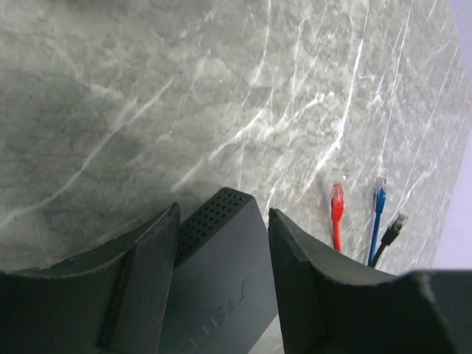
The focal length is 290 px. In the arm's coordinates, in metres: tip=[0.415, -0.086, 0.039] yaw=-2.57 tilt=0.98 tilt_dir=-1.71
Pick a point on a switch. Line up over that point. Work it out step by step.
Switch: pixel (222, 280)
Where the gripper would land: (193, 202)
Offset right in the image ≈ 0.000 m
Offset up in the image ≈ -0.039 m
Image right, in the arm's axes = (cos(yaw), sin(yaw)) = (cos(-2.57), sin(-2.57)) = (-0.841, -0.541)
Image up, in the arm's axes = (-sin(yaw), cos(yaw)) = (0.541, -0.841)
Move = offset right · image right + offset up · image up = 0.000 · (-0.841, -0.541) + (-0.039) · (0.541, -0.841) = (-0.021, 0.033) m
Target = tip + move = (0.415, -0.086) + (-0.021, 0.033) = (0.394, -0.053) m
Distance to move = √((-0.021)² + 0.033²) = 0.039 m
Lined up before the move (within 0.02 m)? 0.039 ≥ 0.02, so no
